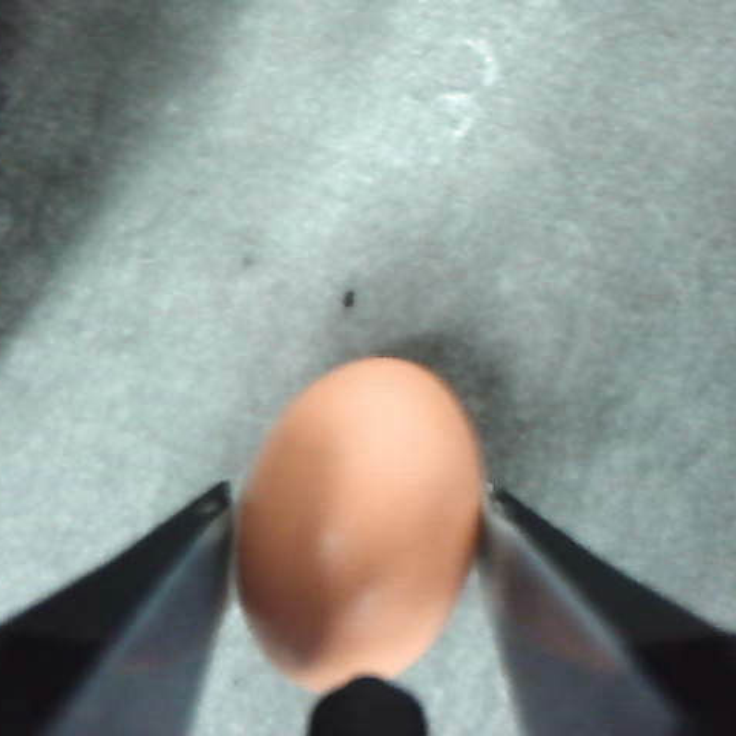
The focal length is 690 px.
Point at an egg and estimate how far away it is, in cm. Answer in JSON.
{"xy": [361, 509], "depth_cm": 10.6}
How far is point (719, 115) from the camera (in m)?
0.144
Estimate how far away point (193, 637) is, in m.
0.104
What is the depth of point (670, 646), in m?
0.068
